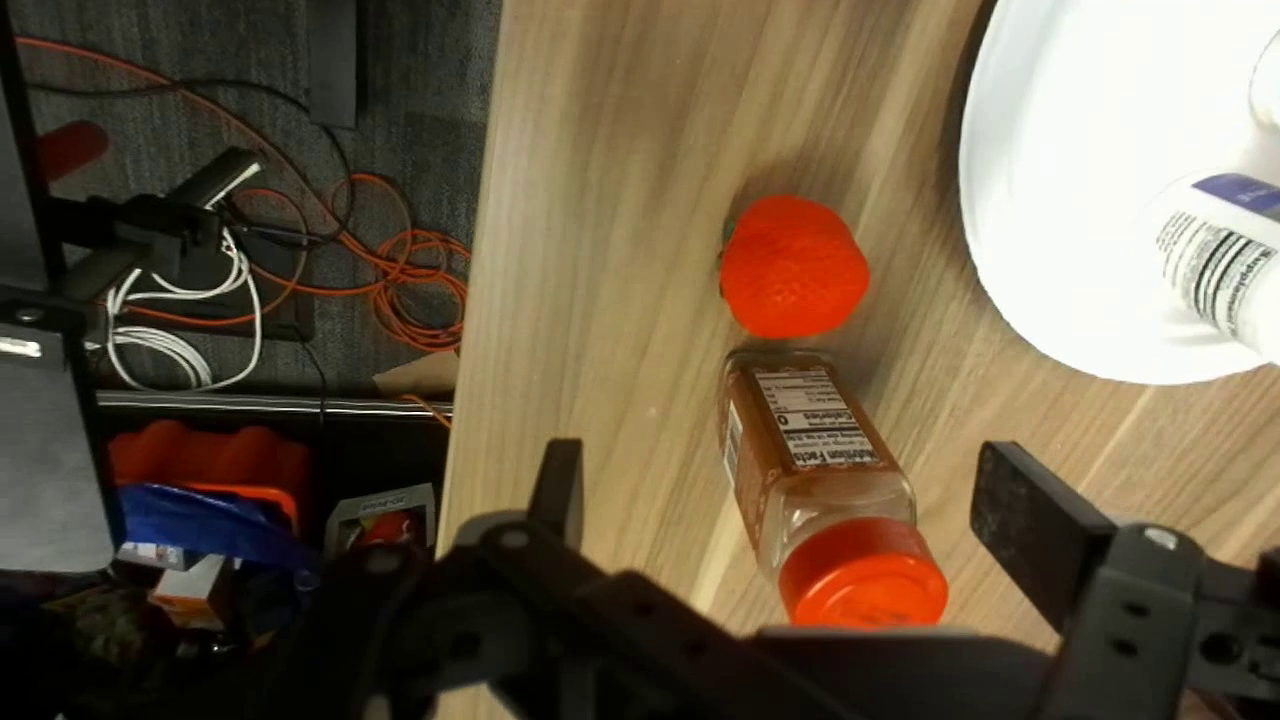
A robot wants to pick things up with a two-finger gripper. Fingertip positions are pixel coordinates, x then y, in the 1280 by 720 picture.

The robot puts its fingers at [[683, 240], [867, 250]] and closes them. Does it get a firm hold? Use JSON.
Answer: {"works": true}

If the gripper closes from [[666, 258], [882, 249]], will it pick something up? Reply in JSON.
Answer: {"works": true}

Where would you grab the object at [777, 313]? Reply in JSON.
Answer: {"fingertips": [[673, 257], [874, 255]]}

